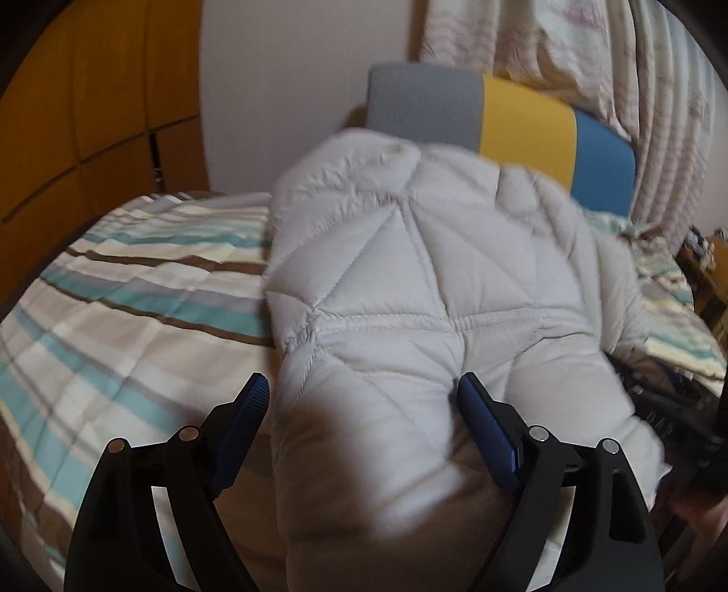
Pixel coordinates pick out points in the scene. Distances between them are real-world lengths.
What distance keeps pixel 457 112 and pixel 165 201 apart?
2.766 feet

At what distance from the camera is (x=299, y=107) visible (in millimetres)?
1012

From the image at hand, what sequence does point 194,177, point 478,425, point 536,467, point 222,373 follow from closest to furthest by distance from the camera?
1. point 536,467
2. point 478,425
3. point 222,373
4. point 194,177

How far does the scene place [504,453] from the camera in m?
0.069

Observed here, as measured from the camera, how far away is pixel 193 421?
0.153 m

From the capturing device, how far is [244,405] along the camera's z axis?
0.085 m

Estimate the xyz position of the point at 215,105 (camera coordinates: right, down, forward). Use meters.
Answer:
(-0.756, -1.018, 1.016)

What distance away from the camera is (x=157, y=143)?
0.834 m

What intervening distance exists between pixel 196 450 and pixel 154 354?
17.9 centimetres

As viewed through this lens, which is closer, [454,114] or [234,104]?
[454,114]

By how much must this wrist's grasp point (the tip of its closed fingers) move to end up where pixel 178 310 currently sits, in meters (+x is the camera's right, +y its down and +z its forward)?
(-0.176, -0.031, 0.097)

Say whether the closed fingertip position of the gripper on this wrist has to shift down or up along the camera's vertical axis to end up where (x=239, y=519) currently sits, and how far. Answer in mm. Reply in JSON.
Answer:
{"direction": "down", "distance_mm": 83}

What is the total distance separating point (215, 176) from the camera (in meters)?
1.290

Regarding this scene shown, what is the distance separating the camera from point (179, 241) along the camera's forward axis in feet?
1.027

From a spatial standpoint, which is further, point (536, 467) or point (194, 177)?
point (194, 177)

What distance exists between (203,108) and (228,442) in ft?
5.389

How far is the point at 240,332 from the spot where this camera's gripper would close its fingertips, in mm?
132

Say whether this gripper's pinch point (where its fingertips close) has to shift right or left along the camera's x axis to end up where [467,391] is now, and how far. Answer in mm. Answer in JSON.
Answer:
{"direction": "right", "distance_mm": 41}

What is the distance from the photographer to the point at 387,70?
2.252ft

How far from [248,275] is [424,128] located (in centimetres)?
77.9

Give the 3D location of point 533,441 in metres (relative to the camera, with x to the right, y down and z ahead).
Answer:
(0.049, 0.040, 0.065)

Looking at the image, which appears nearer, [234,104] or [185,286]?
[185,286]

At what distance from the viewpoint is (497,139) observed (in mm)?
725

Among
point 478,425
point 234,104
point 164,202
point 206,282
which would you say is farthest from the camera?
point 234,104

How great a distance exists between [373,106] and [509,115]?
448 millimetres

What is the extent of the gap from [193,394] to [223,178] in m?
1.508

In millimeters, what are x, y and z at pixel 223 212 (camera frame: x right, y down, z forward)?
(-212, -140, 370)
